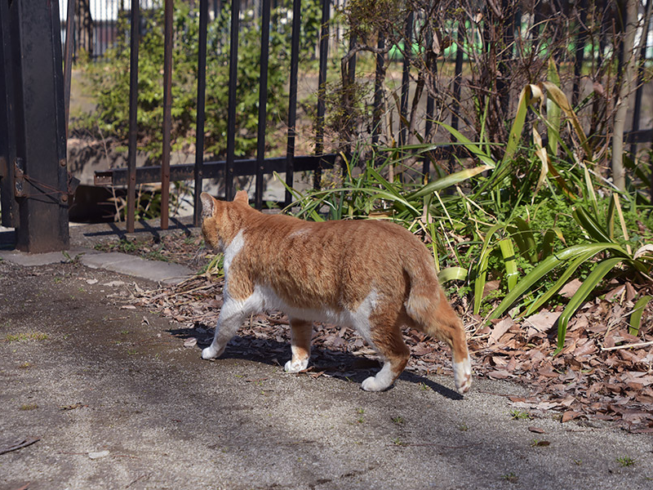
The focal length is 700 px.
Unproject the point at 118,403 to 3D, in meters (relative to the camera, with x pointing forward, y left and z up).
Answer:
(2.74, 0.82, -0.62)

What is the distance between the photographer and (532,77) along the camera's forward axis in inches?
184

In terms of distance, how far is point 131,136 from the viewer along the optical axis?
201 inches

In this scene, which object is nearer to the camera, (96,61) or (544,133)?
(544,133)

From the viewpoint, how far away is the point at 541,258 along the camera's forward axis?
3828 millimetres

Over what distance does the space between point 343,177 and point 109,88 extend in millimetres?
5400

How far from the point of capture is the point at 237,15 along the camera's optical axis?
5.09 metres

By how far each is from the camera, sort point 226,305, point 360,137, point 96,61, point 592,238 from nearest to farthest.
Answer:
point 226,305, point 592,238, point 360,137, point 96,61

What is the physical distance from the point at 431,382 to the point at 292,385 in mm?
624

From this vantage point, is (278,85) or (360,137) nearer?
(360,137)

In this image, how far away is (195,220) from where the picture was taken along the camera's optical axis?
226 inches

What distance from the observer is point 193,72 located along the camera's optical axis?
9078 millimetres

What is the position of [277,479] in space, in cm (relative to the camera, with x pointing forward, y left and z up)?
(220, 16, -74)

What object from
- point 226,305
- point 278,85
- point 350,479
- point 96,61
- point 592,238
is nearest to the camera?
point 350,479

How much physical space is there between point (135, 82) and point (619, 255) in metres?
3.43

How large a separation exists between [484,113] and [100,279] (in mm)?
2721

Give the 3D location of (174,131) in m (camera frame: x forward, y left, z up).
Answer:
(9.18, 2.00, 1.49)

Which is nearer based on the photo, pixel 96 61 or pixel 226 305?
pixel 226 305

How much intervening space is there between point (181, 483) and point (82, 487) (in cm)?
30

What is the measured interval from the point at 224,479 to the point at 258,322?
179cm

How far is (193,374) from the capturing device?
3.12m

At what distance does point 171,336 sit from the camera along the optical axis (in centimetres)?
362

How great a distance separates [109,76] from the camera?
32.0 feet
